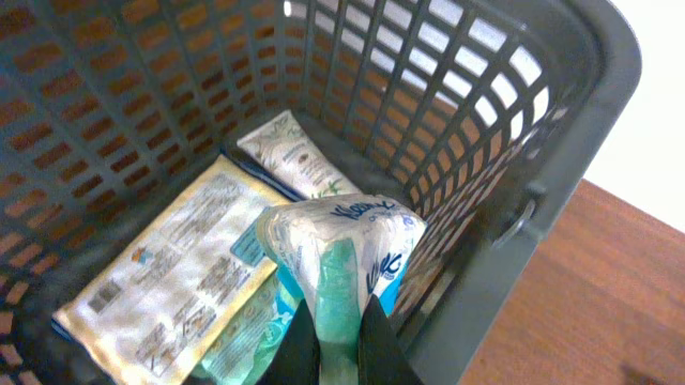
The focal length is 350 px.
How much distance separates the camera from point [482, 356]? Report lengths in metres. 0.372 metres
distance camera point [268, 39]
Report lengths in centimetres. 35.2 centimetres
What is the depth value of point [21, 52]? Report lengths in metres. 0.200 metres
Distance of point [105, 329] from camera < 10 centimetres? No
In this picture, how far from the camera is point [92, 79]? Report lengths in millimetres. 243 millimetres
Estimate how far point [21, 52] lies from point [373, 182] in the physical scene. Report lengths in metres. 0.306 metres
